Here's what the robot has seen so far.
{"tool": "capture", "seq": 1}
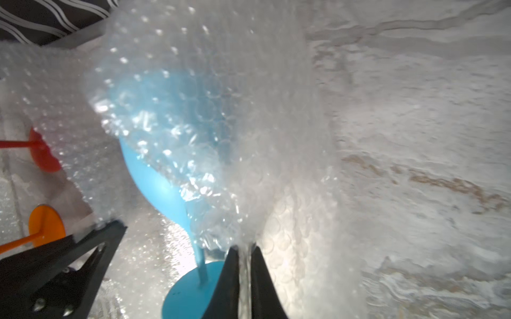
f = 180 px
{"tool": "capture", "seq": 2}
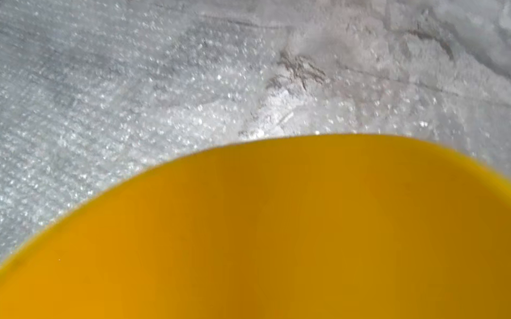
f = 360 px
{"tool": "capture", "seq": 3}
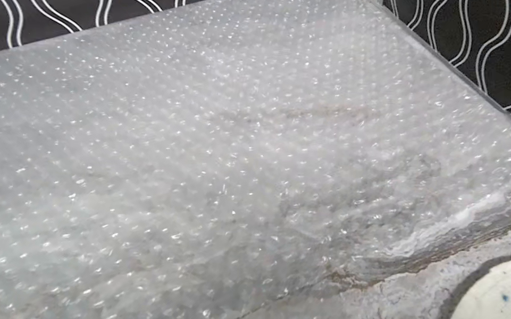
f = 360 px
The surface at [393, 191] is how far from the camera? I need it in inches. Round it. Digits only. 8
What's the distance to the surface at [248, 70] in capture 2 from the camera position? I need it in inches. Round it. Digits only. 12
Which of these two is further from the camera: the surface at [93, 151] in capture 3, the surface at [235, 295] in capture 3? surface at [93, 151] in capture 3
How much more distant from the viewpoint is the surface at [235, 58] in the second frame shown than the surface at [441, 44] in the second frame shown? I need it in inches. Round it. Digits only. 3
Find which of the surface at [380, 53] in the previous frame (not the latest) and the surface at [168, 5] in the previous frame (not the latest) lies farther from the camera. surface at [168, 5] in the previous frame (not the latest)
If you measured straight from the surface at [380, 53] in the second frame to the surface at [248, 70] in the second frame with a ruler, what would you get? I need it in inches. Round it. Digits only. 4
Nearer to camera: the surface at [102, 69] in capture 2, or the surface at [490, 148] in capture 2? surface at [490, 148] in capture 2
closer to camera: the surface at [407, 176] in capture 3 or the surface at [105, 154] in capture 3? surface at [407, 176] in capture 3
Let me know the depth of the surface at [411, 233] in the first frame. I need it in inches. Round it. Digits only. 6
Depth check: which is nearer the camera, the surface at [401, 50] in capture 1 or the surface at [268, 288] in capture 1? surface at [268, 288] in capture 1
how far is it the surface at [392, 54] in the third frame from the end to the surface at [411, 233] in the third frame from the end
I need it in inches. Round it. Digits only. 6
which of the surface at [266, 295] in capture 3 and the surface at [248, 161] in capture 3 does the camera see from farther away surface at [248, 161] in capture 3
